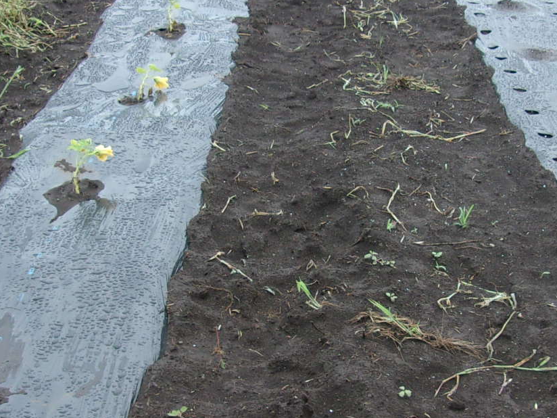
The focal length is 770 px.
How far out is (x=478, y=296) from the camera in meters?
2.12

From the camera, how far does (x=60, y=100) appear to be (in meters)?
3.19

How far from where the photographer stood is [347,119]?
9.81 ft

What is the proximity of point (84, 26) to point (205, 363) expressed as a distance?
2341 mm

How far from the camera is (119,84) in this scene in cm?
328

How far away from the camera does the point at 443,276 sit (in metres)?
2.19

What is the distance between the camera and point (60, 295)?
87.8 inches

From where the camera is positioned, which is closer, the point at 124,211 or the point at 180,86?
the point at 124,211

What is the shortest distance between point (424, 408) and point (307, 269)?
629mm

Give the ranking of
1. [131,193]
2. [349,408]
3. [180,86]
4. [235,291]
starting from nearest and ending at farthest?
[349,408] → [235,291] → [131,193] → [180,86]

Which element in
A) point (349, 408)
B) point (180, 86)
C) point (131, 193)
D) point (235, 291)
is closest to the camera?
point (349, 408)

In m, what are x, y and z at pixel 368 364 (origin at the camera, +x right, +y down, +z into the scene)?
(0.23, 0.39, 1.90)

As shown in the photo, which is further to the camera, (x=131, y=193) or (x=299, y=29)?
(x=299, y=29)

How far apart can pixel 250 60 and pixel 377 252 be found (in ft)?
4.87

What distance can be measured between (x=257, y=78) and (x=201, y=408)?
5.96 feet

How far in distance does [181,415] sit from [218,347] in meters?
0.25

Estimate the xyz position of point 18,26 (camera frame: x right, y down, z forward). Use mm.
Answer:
(-1174, -836, 3790)

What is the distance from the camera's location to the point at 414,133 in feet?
9.48

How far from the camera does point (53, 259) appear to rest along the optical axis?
7.76ft

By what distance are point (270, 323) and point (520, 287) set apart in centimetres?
72

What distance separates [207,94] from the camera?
319 centimetres

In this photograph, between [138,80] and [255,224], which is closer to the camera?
[255,224]

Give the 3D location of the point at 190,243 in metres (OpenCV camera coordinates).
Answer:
(-0.26, 0.11, 2.40)
